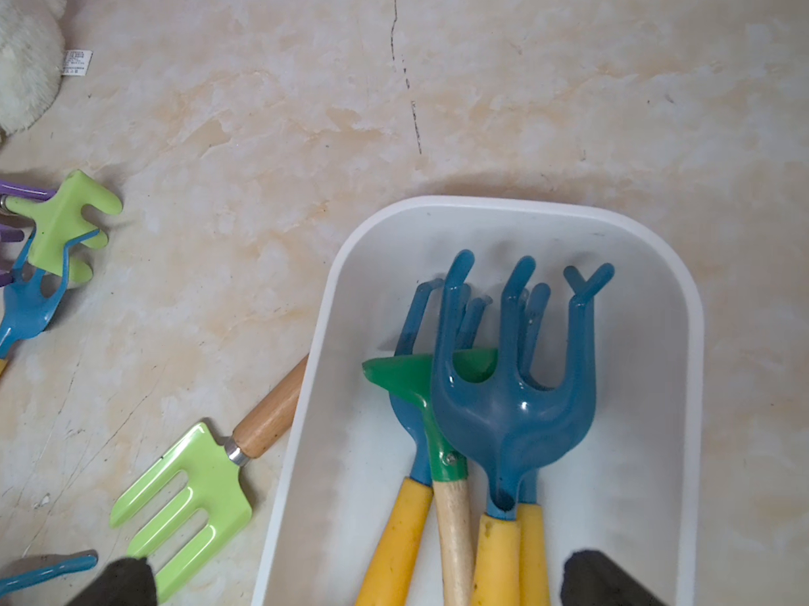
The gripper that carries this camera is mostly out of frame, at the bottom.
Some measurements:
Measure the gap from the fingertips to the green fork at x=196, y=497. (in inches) My estimate: 8 in.
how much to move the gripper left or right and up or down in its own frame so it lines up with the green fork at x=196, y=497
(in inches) Aligning the claw with the green fork at x=196, y=497 in the gripper's own frame takes 4 in to the left and 5 in down.
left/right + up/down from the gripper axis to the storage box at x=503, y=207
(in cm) The gripper should go 7 cm to the right and 5 cm up.
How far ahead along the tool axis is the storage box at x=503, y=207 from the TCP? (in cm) Roughly 16 cm ahead of the tips.
